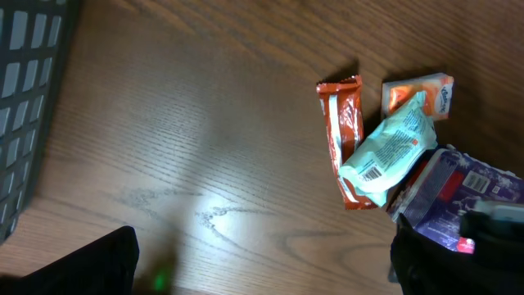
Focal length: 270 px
For alignment with the pale green packet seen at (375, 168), the direction of travel is right.
Along where the gripper points, the separation between its tips and the pale green packet is 18.1 cm.
